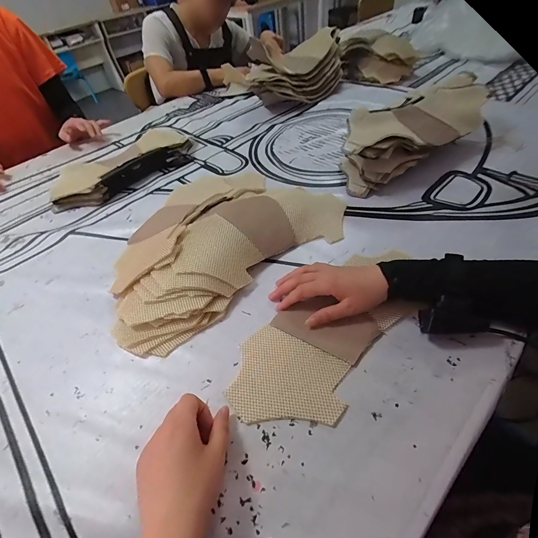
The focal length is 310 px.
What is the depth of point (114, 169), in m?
0.736
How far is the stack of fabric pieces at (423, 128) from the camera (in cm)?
67.8
